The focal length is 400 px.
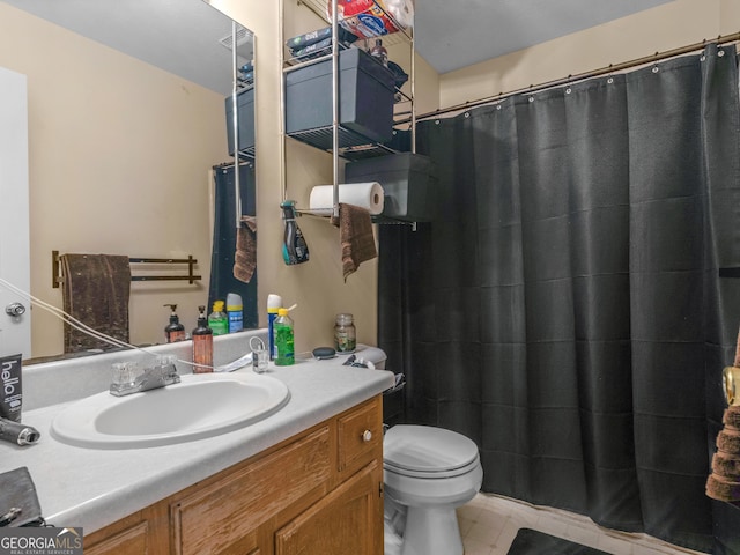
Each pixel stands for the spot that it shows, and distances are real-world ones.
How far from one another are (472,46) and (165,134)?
1.72 meters

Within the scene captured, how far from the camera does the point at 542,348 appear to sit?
1.78 m

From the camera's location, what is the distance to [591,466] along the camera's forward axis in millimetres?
1713

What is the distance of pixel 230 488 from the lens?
2.24 ft

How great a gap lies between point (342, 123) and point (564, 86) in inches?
42.1

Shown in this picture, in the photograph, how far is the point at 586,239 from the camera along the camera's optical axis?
65.9 inches

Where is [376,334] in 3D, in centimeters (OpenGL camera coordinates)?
(3, -29, -201)

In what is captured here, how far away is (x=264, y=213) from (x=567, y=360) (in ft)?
4.62

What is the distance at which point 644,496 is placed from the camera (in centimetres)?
160

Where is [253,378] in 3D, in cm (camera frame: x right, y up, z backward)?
(-31, -27, -105)

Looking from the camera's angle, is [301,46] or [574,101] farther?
[574,101]

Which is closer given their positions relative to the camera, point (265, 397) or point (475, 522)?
point (265, 397)

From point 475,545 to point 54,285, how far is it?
1746 millimetres

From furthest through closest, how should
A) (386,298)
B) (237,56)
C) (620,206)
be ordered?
(386,298)
(620,206)
(237,56)

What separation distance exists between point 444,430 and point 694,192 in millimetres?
1333

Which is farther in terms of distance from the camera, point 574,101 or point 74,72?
point 574,101

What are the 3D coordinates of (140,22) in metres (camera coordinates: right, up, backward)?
(-0.62, 0.69, -1.07)

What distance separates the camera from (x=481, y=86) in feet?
7.45

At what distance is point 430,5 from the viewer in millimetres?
1816

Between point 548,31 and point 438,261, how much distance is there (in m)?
1.29

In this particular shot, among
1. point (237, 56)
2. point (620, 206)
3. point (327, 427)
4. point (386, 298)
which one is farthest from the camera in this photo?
point (386, 298)

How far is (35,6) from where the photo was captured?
2.92 ft

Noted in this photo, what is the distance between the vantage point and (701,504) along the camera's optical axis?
4.99ft
